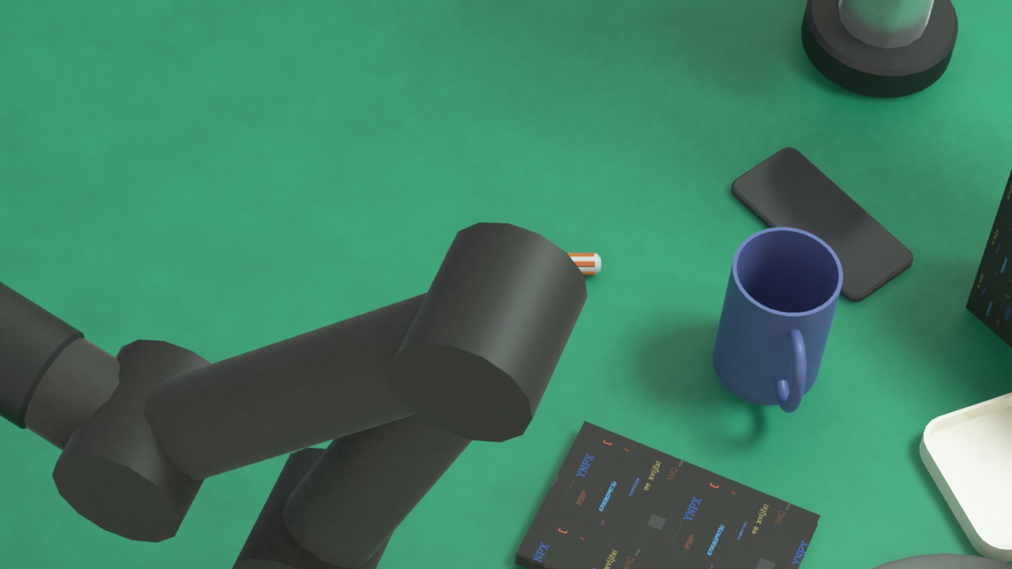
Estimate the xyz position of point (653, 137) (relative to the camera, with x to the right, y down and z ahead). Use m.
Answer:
(0.117, -0.117, 2.345)

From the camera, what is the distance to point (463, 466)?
2.15 metres

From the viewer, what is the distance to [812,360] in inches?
85.46

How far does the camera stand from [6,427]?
7.022 ft

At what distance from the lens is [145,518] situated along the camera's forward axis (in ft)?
5.99

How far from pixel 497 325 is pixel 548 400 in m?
0.54

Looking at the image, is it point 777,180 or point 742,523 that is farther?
point 777,180

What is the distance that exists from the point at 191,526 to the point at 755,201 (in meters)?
0.52

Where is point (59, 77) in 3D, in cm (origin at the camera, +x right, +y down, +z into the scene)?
(-35.3, -16.4, 233.9)

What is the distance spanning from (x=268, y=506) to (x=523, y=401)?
338mm

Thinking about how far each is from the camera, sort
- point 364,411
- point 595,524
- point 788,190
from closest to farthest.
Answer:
1. point 364,411
2. point 595,524
3. point 788,190

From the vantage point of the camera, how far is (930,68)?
237.0 cm

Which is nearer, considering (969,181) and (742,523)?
(742,523)

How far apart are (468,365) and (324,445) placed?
1.691 feet

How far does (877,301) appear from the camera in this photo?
7.427ft

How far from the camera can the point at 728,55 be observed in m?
2.40

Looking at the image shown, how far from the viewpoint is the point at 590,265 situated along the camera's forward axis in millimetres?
2246

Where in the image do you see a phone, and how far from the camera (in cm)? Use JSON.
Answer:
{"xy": [825, 216], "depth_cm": 229.9}
